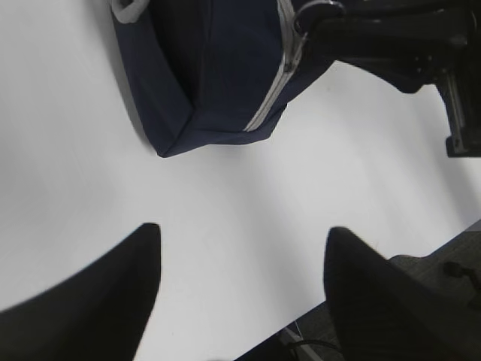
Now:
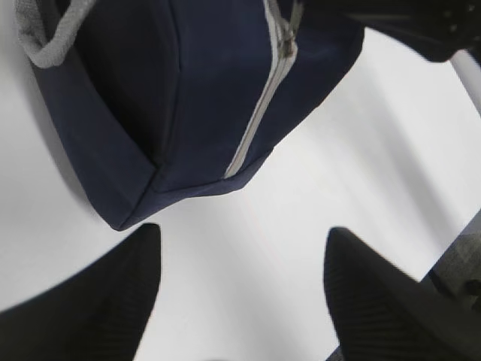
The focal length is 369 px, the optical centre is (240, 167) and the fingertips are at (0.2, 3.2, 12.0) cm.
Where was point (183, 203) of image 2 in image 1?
[216, 146]
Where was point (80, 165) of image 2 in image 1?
[142, 100]
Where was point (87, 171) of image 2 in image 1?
[147, 105]
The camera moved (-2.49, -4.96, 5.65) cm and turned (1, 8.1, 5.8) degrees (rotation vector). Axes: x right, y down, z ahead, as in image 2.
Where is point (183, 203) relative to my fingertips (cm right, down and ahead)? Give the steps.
Same point in image 1: (216, 146)
Lens distortion: small
With the camera's turn undone = (216, 146) rotated by (-1, -8.1, -5.8) degrees = (161, 157)
Disparity in y = 157 - 203 = -46 px
Pixels from centre = 157 - 167 = -10 px
Depth = (focal length · move down - pixels from centre · move ahead) / disparity = (369 · (-4.96) - (-10) · 5.65) / (-46) = (-1830.24 - (-56.5)) / (-46) = -1773.74 / (-46) = 38.6 cm
Right of the camera = (x - centre x) · depth / focal length = (183 - 240) · 38.6 / 369 = -6.0 cm
Down from the camera = (y - centre y) · depth / focal length = (203 - 167) · 38.6 / 369 = 3.8 cm
From the fingertips = (right, down, depth) - fingertips = (-6.0, 3.8, 38.6) - (0.2, 3.2, 12.0) = (-6.2, 0.6, 26.6) cm
Would closing now pinch that exact spot? no
